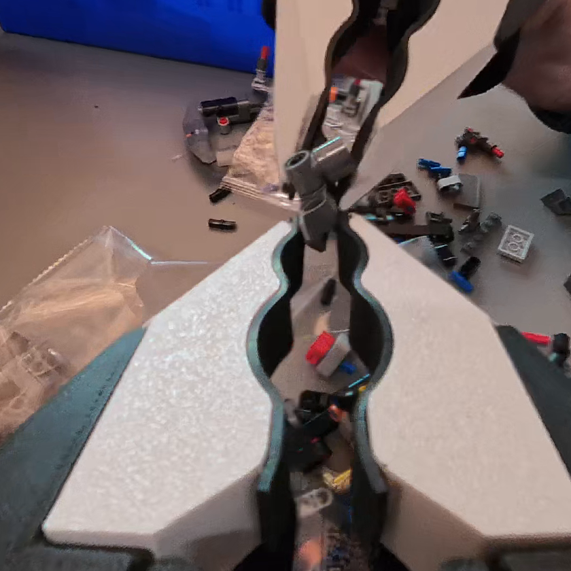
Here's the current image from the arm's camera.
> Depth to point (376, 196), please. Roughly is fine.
35 centimetres
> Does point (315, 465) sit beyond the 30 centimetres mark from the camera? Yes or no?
No
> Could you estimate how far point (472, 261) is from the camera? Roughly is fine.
31 centimetres
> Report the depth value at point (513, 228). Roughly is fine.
33 centimetres
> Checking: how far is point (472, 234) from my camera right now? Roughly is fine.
34 centimetres
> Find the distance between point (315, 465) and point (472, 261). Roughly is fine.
15 centimetres
